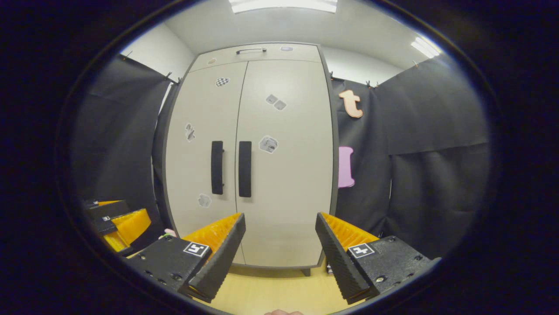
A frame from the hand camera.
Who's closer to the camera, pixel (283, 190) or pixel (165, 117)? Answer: pixel (283, 190)
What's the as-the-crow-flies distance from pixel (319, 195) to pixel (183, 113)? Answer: 19.6in
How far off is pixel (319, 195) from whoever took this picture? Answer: 13.8in
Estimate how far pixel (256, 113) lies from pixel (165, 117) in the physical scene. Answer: 34.6in
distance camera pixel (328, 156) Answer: 13.8in
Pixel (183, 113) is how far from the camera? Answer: 13.4in
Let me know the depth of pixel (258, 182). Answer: 13.6in
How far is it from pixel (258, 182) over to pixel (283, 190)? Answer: 2.7in
